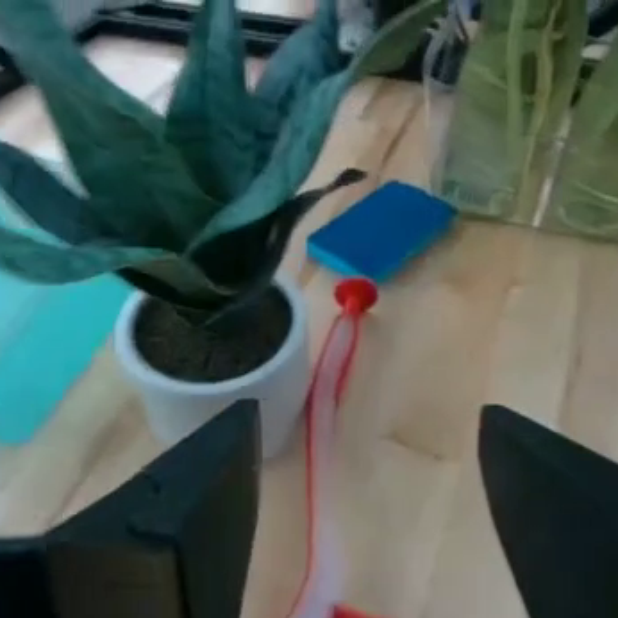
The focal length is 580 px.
what sideways move puts the gripper in line with the plant pot at <183, 402> (inches)?
left: 3.0 inches

whats the distance to the blue sponge from the gripper fingers
(Unit: inches)
13.2 inches

Find the depth of the plant pot at <183, 402>. (Unit: inches)
10.4 inches

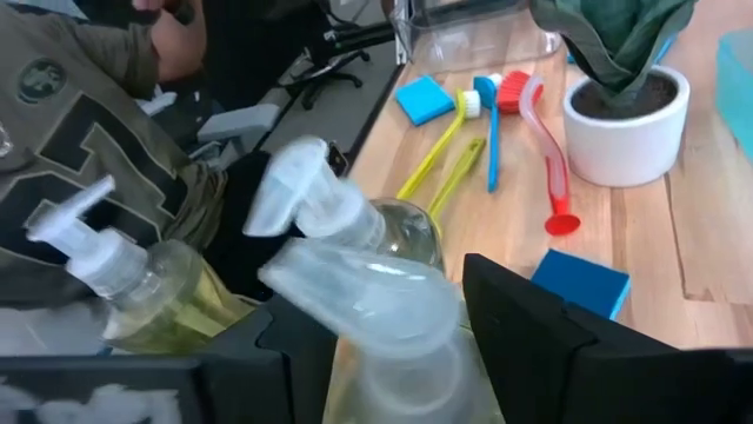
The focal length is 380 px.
what sideways move puts the gripper in line with the bottle at <173, 305> (inches)?
left: 4.4 inches

whats the distance to the yellow brush at <466, 98> from the gripper fingers
(Unit: inches)
17.6 inches

Find the depth of the bottle at <173, 305>. (Unit: inches)
7.5 inches

